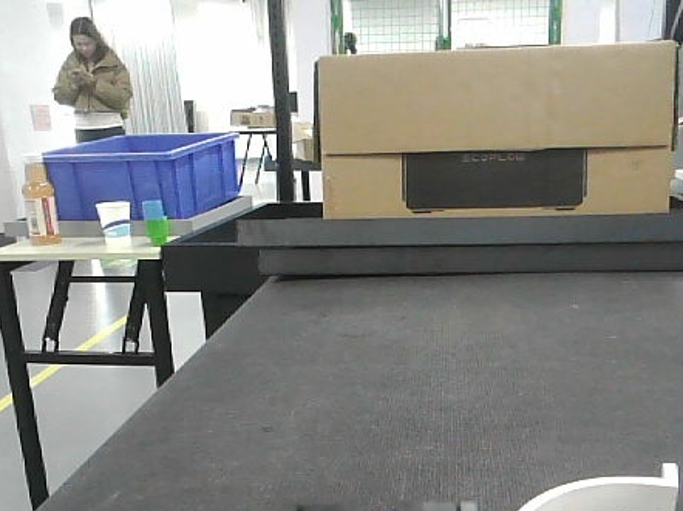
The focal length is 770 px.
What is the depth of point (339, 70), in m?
1.018
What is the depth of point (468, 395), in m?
0.636
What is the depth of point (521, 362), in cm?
70.9
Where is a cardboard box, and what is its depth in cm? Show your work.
Pixel: (448, 130)
Edges: (321, 135), (673, 126)
Apparent size = sqrt((673 - 321)^2 + (135 - 126)^2) = 352 px
Actual size: about 45.8 cm
Distance from the camera = focal length * actual size / apparent size = 770 * 45.8 / 352 = 100.2 cm
